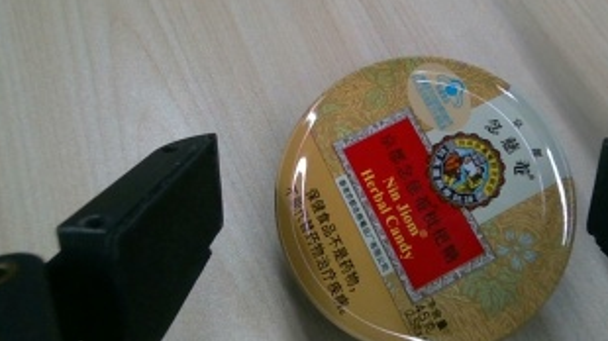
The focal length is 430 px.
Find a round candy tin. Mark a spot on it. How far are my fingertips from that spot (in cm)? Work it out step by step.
Where the fingertips would meet: pixel (395, 146), depth ≈ 11.2 cm
Round candy tin: pixel (424, 185), depth ≈ 10.0 cm
Ahead = object depth − fingertip depth = 10.0 − 11.2 = -1.2 cm
Right of the fingertips ≈ 0.6 cm
Down from the fingertips ≈ 0.9 cm
Total distance = √(ahead² + right² + down²) = √((-1.2)² + 0.6² + 0.9²) = 1.6 cm
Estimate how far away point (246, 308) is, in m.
0.116
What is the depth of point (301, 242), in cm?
9.7
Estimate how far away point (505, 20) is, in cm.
14.0
